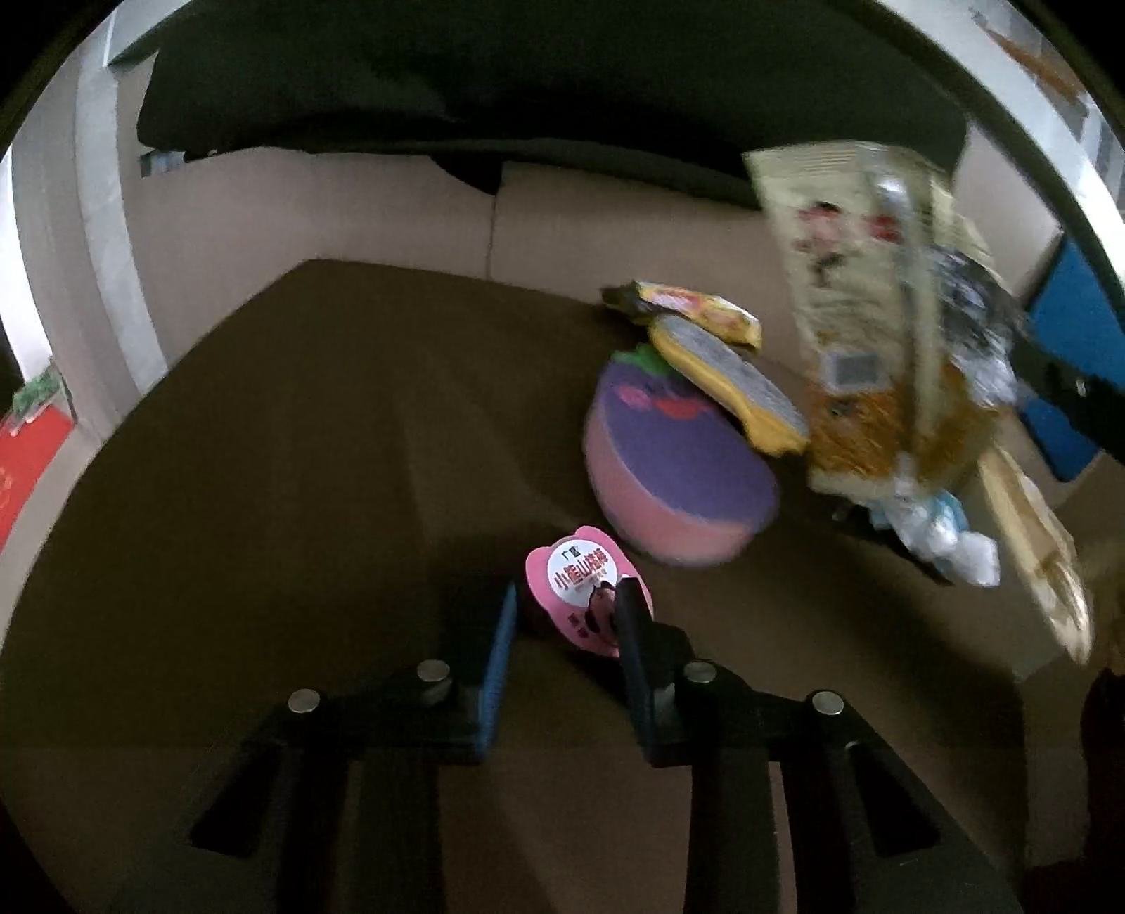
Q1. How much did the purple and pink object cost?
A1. The photo doesn't show its price, so I can't tell.

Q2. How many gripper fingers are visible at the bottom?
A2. Two fingers

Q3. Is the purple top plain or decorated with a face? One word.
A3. Face

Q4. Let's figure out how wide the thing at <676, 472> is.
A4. I'd estimate 8.2cm.

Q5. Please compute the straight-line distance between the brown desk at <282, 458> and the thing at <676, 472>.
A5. Roughly 15.5cm in a straight line.

